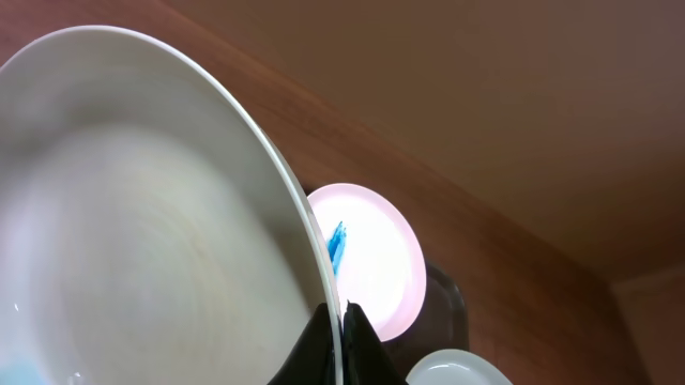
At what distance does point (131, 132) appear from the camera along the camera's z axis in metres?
0.126

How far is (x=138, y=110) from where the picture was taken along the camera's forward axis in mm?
121

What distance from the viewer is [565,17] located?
17.08 inches

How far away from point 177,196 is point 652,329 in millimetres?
956

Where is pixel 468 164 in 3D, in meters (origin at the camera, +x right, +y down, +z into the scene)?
(0.233, -0.049, 0.626)

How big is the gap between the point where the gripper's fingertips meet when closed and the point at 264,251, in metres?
0.032

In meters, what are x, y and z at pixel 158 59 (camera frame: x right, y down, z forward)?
(-0.055, -0.040, 0.104)

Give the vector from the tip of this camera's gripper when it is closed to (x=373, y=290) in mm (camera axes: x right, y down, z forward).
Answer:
(39, 80, 309)

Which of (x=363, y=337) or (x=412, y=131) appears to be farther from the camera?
(x=412, y=131)

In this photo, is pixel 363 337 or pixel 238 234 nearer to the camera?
pixel 363 337

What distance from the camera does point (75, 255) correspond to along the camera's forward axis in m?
0.141

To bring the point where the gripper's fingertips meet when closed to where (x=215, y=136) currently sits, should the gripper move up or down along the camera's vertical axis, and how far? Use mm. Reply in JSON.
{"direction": "up", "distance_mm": 52}

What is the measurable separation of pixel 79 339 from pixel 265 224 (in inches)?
4.09

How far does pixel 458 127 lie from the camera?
0.574 metres

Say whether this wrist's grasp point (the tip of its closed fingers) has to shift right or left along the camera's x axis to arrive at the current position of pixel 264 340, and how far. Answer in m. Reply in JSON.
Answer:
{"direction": "left", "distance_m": 0.024}

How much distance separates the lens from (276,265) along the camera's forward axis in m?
0.110

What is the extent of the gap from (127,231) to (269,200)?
0.065 m

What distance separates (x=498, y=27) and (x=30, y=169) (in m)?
0.504

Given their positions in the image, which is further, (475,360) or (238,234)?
(475,360)

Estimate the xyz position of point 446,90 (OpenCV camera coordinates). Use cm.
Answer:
(16.4, -15.4, 53.0)

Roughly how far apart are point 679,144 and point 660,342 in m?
0.422

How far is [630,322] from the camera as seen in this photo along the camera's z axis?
0.741 m

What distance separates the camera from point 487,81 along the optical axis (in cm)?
51.0

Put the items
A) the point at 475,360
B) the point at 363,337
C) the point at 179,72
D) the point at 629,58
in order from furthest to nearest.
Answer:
the point at 629,58
the point at 475,360
the point at 179,72
the point at 363,337

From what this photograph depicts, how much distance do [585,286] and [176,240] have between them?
0.872 meters

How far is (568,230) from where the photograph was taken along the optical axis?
706 millimetres

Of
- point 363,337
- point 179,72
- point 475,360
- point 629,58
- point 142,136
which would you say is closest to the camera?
point 363,337
